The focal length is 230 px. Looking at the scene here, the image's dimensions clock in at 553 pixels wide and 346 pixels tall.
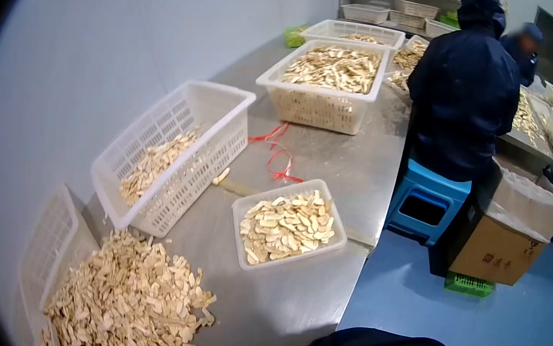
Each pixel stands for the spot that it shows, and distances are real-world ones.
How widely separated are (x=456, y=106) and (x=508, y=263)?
0.951 m

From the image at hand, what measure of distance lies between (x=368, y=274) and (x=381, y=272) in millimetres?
85

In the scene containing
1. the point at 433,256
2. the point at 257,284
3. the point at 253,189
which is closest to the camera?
the point at 257,284

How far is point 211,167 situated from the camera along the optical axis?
0.691 meters

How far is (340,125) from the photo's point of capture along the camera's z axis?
756 mm

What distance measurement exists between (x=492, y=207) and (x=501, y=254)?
0.337 metres

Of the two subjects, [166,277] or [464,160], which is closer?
[166,277]

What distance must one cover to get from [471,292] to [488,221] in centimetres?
56.7

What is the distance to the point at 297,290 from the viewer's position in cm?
47.9

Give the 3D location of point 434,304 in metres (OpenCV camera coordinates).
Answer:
(0.854, 0.760, 0.905)

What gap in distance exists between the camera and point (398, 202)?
1062 millimetres

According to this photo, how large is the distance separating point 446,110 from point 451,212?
551mm

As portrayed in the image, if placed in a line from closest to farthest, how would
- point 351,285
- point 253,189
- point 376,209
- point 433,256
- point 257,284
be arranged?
point 351,285
point 257,284
point 376,209
point 253,189
point 433,256

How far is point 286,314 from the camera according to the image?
1.474 ft

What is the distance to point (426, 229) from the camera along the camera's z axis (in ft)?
3.420

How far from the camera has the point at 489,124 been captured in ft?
1.851

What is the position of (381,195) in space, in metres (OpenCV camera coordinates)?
(0.299, 0.065, 0.606)

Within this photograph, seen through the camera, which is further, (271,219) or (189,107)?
(189,107)

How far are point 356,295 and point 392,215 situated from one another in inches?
19.49

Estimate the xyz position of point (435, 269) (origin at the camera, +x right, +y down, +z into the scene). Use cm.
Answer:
(92.1, 58.6, 103.2)

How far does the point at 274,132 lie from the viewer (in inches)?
32.59

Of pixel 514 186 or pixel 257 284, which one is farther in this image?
pixel 514 186

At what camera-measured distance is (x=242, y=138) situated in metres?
0.762
